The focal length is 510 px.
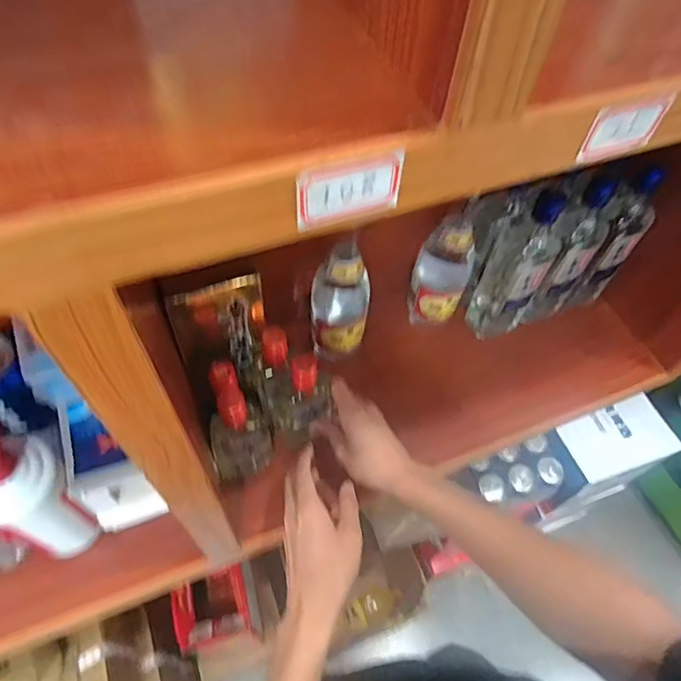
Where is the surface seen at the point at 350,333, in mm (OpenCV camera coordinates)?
(13, -9, 652)

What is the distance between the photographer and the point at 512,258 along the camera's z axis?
0.635 m

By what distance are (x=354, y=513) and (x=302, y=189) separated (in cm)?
38.7

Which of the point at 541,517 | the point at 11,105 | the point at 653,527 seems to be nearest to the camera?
the point at 11,105

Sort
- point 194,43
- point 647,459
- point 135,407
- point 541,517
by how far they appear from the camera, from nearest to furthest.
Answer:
point 194,43 → point 135,407 → point 647,459 → point 541,517

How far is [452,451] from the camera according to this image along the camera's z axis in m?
0.796

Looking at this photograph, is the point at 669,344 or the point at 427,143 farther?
the point at 669,344

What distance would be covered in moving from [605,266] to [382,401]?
14.25 inches

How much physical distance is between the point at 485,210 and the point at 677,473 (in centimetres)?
125.2

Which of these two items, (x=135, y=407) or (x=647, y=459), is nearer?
(x=135, y=407)

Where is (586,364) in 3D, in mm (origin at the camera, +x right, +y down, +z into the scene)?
(366, 36, 757)

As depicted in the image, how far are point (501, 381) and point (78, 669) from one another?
0.772 m

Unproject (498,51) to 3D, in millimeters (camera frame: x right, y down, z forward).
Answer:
(53, -97, 171)

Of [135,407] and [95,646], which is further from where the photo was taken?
[95,646]

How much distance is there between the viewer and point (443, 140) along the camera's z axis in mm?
195

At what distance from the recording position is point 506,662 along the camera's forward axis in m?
1.136

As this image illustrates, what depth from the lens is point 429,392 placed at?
0.789m

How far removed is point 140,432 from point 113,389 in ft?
0.155

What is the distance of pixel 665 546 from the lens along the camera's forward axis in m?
1.555

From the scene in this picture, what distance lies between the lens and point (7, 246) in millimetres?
162

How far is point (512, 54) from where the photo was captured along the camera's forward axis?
17.4 cm

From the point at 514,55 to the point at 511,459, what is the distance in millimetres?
981

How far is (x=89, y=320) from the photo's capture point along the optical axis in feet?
0.639
